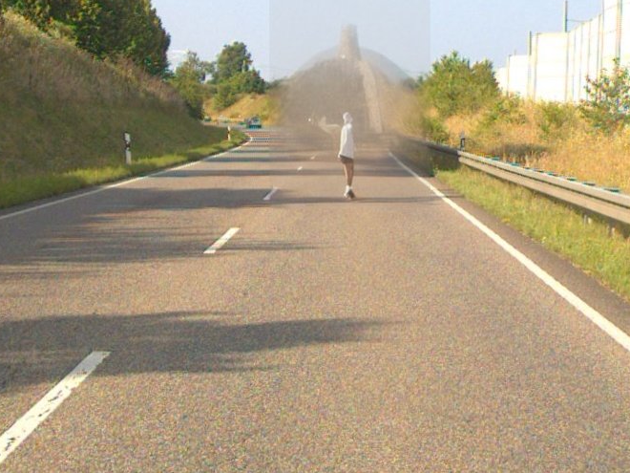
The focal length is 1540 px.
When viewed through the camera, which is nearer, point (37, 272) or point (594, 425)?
point (594, 425)

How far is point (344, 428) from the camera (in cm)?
778

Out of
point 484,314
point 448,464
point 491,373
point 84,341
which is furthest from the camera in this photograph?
point 484,314

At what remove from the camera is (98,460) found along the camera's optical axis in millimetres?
7020

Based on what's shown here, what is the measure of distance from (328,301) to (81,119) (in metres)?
48.2

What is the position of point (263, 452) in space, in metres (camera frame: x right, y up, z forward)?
(-0.23, -0.95, 7.26)

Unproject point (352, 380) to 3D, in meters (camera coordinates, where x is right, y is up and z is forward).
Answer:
(0.22, -0.80, 9.14)

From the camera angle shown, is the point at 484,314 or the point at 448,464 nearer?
the point at 448,464

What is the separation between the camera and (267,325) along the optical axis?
1154cm

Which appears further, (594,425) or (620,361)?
(620,361)

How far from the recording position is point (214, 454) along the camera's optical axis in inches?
282

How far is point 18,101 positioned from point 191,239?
3570cm

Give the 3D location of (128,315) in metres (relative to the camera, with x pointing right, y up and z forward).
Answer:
(-1.42, -0.57, 11.94)

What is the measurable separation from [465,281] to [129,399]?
672cm

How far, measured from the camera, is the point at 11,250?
17556 millimetres

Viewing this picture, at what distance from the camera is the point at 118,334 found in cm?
1093

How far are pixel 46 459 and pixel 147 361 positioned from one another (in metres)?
2.87

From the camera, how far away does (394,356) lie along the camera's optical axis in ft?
32.7

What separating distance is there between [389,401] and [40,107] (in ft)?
159

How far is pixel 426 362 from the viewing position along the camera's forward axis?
9.86 metres

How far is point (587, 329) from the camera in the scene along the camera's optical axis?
11351mm

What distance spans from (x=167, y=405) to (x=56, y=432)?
84 cm

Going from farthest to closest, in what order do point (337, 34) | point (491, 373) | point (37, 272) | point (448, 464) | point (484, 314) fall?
point (337, 34) > point (37, 272) > point (484, 314) > point (491, 373) > point (448, 464)
